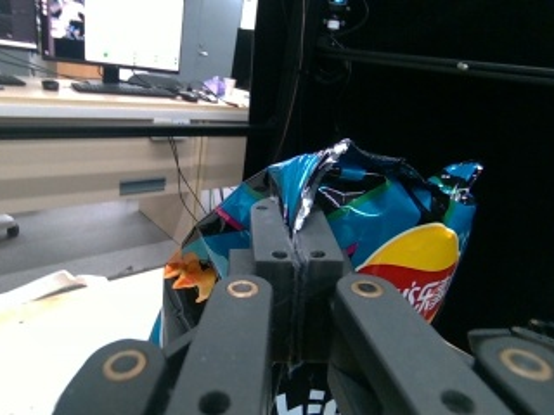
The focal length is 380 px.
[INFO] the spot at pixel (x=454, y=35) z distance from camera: 1222 millimetres.
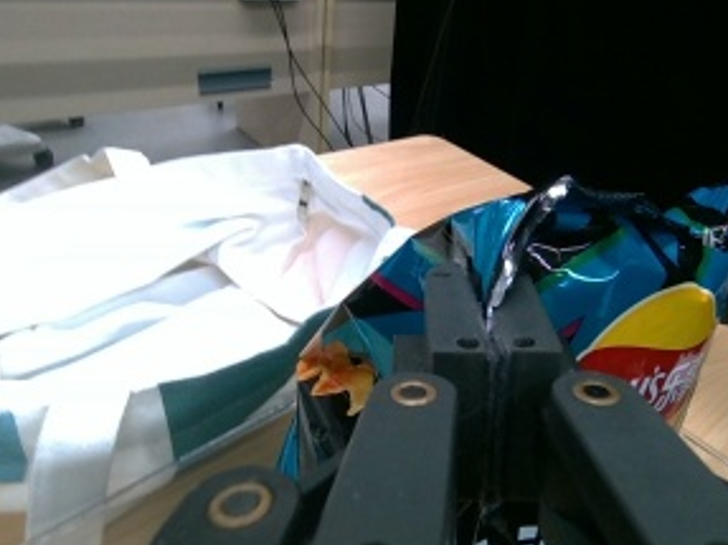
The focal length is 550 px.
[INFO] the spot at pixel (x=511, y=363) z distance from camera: 80 millimetres.
